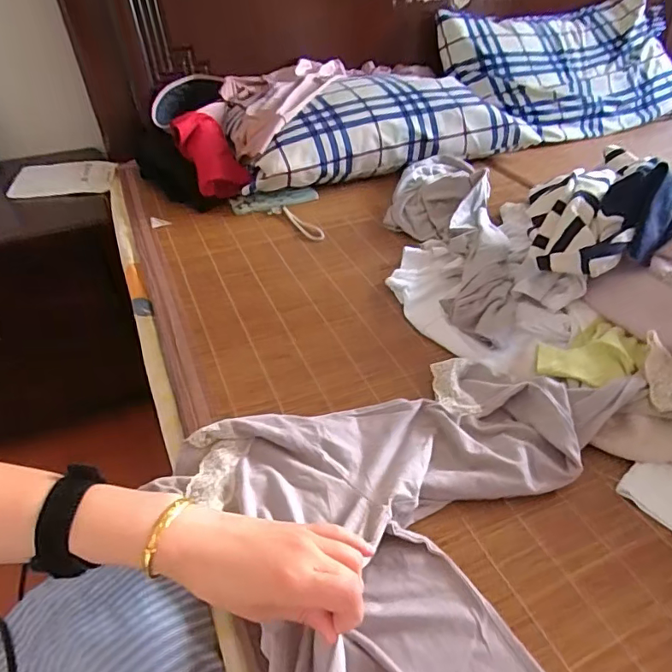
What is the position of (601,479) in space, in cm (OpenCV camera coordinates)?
(25.9, 14.0, 46.5)

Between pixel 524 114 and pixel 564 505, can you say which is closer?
pixel 564 505

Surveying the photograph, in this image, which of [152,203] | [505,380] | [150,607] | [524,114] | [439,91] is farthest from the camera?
[524,114]

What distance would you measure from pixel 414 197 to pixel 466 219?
0.113 m

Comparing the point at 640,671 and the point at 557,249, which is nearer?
the point at 640,671

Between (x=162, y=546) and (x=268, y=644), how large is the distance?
0.106 meters

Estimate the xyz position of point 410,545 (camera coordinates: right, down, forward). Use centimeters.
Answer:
(6.5, 18.0, 41.4)

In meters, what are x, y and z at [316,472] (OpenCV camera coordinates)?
(-0.018, 0.131, 0.468)

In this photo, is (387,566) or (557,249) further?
(557,249)

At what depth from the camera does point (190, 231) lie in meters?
0.876

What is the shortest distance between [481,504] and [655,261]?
0.396 meters

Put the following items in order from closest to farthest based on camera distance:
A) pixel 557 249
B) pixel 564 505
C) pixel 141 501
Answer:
1. pixel 141 501
2. pixel 564 505
3. pixel 557 249

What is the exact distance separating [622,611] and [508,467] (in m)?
0.140

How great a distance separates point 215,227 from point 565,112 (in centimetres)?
88.0

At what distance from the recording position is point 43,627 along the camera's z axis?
1.294 feet

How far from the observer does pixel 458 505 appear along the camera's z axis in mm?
448

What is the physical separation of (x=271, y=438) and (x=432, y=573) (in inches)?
7.74

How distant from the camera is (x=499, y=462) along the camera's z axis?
46.0 centimetres

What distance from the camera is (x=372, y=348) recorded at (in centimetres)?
62.6

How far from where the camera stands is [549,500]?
45.3cm

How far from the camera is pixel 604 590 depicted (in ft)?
1.272

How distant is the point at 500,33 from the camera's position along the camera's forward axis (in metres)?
1.228

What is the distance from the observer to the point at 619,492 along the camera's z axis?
454mm
